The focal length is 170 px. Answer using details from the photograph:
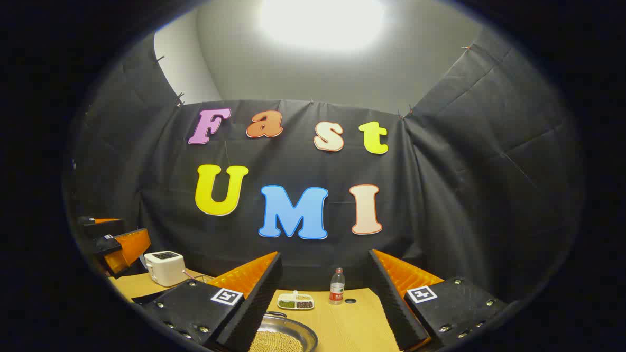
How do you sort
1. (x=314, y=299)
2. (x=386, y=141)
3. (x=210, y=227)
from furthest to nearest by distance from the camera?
(x=386, y=141)
(x=210, y=227)
(x=314, y=299)

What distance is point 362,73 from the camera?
1941 mm

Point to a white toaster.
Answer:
(164, 267)

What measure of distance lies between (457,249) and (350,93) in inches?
106.09

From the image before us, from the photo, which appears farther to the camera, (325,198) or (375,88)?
(375,88)

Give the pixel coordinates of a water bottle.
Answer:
[337, 287]

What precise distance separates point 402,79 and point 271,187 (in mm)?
2499

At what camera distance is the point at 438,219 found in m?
0.621

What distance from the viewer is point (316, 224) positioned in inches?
33.08

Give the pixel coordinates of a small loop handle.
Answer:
(275,314)

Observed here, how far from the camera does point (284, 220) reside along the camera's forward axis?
2.757 ft

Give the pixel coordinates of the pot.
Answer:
(284, 342)

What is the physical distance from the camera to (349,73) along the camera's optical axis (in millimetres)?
1988

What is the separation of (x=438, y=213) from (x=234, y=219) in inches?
41.09

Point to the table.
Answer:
[352, 327]

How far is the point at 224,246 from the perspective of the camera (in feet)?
2.504

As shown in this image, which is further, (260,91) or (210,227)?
(260,91)

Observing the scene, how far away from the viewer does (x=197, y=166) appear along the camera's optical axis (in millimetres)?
889

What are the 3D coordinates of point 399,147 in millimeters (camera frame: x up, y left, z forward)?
(215, -562, 991)

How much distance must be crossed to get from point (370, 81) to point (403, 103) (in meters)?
0.793

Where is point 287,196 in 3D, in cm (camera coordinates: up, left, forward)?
(-12.4, 13.6, 88.4)

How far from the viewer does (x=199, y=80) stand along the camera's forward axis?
5.519ft
